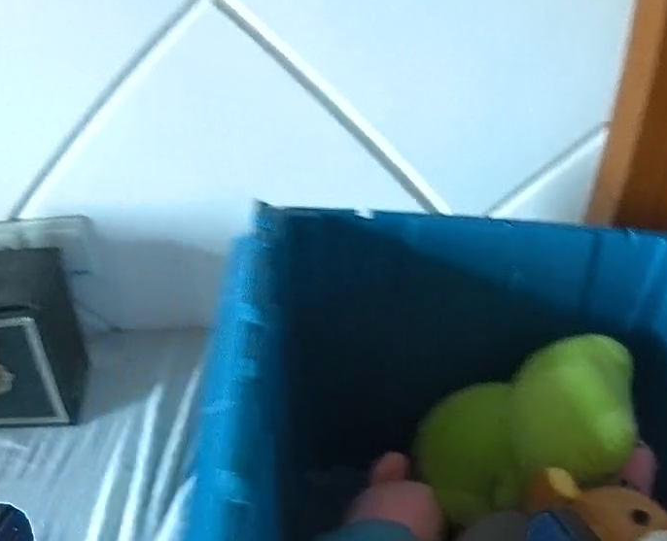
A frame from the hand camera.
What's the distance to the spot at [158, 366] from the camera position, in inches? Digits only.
27.4
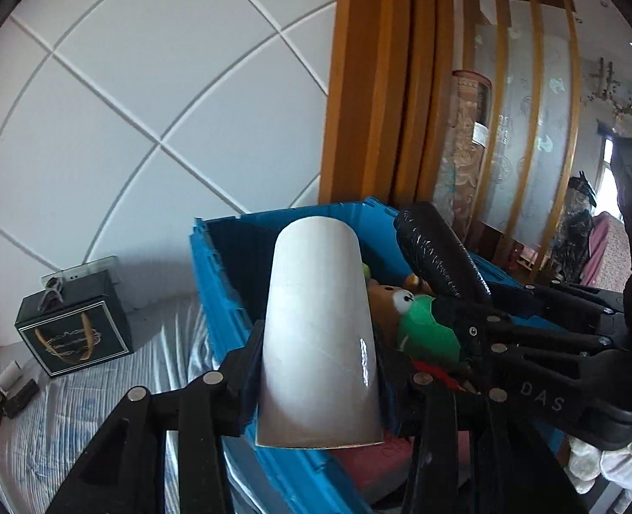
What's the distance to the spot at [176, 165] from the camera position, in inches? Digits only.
20.6
